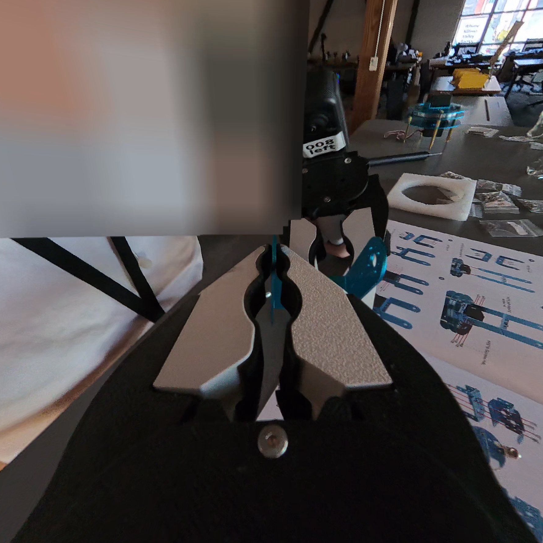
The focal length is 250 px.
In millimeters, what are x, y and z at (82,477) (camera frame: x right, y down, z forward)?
(-37, 40, 50)

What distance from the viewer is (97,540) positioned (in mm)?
40

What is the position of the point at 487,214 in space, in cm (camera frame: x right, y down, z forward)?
(32.8, -8.6, 36.6)

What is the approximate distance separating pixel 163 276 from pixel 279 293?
18.2 centimetres

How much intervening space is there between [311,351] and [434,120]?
2.297ft

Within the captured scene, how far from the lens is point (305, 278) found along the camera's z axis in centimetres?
10.5

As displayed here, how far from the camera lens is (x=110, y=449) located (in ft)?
0.176

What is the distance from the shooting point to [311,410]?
194mm

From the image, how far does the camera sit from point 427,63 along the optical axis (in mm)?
3435

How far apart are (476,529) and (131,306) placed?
0.276m

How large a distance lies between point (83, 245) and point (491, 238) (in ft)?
1.561

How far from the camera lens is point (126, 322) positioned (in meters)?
0.256

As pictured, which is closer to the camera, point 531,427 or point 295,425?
point 295,425

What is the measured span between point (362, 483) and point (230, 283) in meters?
0.074

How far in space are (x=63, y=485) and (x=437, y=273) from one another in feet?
1.085

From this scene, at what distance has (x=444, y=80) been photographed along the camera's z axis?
343.6 cm

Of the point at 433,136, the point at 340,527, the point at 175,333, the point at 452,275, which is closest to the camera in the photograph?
the point at 340,527

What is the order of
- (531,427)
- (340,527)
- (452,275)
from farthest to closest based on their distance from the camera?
1. (452,275)
2. (531,427)
3. (340,527)

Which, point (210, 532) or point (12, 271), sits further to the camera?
point (12, 271)

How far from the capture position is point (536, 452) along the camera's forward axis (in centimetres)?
16.2

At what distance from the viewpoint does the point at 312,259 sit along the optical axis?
220mm

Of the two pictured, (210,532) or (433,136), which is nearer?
(210,532)

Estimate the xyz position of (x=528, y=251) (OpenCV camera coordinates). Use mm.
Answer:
(321, -24, 301)
